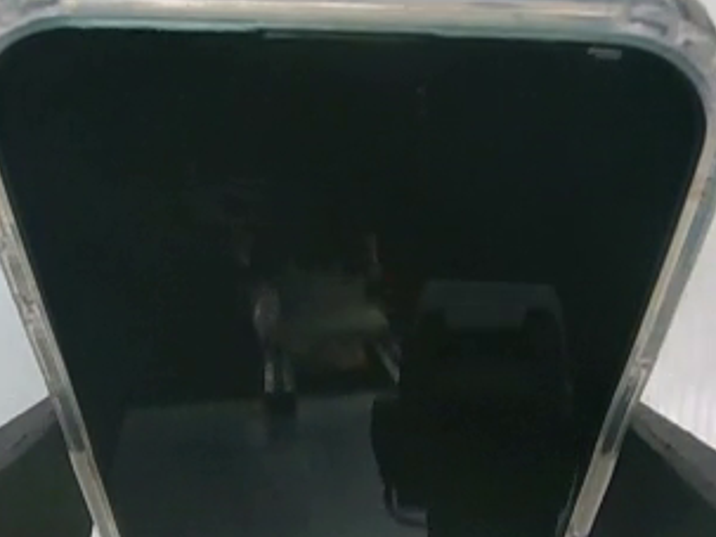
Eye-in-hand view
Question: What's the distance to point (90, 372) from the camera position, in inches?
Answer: 4.1 in

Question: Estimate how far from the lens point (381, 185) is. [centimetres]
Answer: 8.5 cm

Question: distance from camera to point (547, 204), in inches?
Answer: 3.4 in

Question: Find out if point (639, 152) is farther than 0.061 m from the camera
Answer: yep

